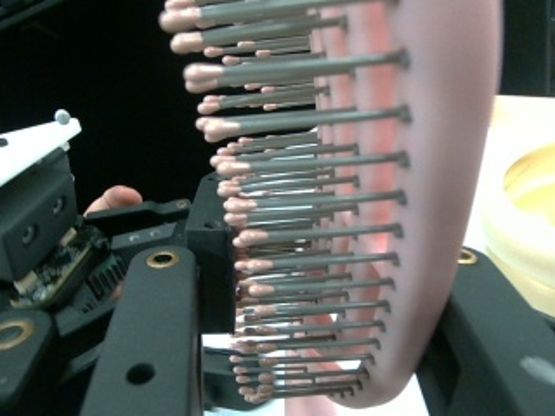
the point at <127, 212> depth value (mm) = 189
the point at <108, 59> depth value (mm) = 992
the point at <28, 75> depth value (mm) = 923
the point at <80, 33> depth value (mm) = 949
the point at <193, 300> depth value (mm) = 64
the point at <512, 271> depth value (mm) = 202
